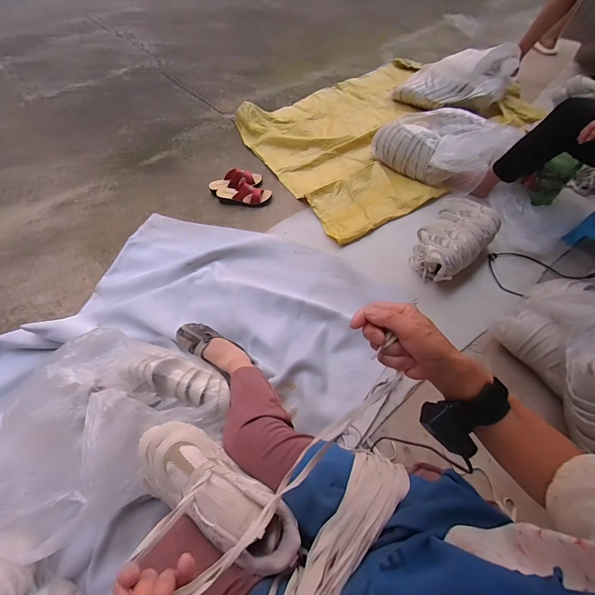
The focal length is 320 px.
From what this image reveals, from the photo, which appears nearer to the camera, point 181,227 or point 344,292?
point 344,292

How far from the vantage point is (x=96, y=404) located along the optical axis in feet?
2.278

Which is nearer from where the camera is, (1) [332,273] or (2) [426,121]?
(1) [332,273]

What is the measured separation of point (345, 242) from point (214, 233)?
517mm

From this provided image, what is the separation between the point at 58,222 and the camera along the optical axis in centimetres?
138.8

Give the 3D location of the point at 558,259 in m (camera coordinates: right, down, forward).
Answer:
(0.965, -0.139, 1.196)

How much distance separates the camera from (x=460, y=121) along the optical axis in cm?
146.9

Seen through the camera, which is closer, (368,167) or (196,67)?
(368,167)

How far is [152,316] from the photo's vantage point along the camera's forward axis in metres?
1.034

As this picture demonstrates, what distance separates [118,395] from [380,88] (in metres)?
2.144

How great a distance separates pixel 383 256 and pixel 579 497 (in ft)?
3.181

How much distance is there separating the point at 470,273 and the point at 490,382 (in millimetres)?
973

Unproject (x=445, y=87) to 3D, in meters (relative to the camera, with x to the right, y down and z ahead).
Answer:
(0.767, -1.090, 1.679)

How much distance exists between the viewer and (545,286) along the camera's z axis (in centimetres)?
98.2

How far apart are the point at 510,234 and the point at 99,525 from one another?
1534 mm

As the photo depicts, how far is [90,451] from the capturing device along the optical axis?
647 millimetres

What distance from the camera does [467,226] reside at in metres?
1.101

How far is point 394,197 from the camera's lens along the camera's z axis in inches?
53.54

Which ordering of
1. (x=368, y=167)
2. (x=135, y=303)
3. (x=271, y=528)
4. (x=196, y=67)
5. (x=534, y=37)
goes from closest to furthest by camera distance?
(x=271, y=528) < (x=135, y=303) < (x=368, y=167) < (x=534, y=37) < (x=196, y=67)

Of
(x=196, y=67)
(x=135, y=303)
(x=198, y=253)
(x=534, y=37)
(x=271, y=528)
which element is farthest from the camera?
(x=196, y=67)

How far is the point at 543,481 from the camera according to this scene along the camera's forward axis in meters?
0.343

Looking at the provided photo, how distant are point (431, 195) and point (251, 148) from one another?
903 mm

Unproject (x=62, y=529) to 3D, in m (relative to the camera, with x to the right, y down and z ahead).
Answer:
(-0.496, 0.489, 0.683)
